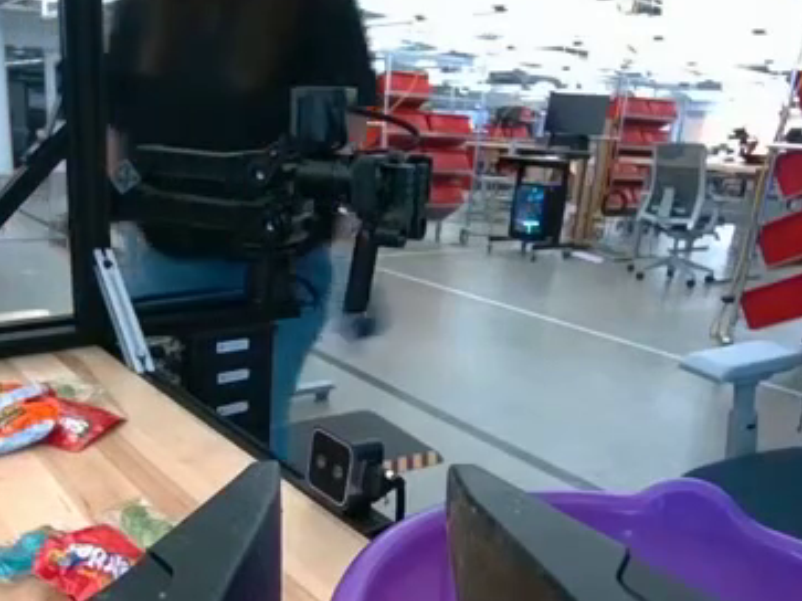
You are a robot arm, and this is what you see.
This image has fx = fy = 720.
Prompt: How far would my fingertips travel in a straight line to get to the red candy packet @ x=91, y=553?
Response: The gap is 322 millimeters.

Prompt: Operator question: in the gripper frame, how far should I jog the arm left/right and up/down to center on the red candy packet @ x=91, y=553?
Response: Go 127 millimeters left and 175 millimeters down.

